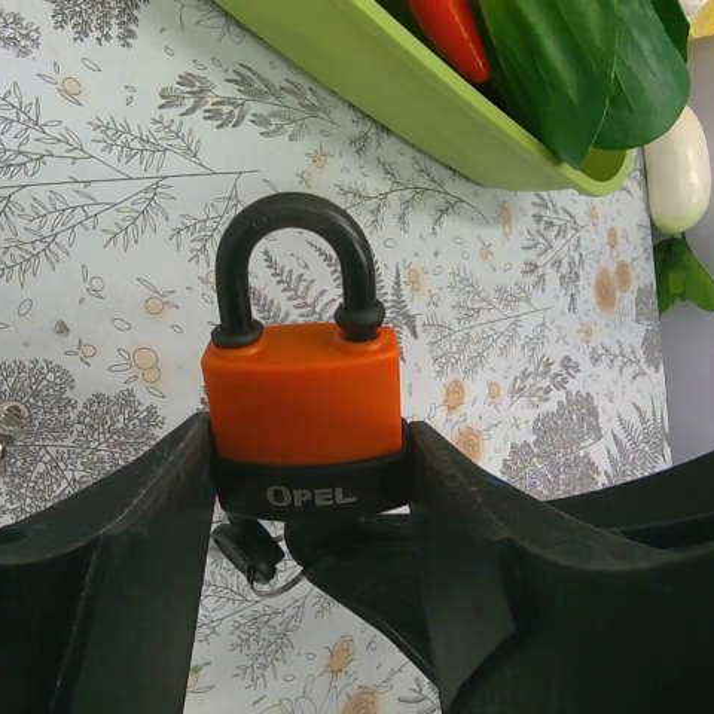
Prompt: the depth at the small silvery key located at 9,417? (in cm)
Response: 22.2

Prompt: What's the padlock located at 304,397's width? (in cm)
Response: 4.1

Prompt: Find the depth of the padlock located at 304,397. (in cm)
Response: 12.1

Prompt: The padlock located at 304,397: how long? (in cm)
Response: 6.8

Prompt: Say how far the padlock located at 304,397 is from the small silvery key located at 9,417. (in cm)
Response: 15.3

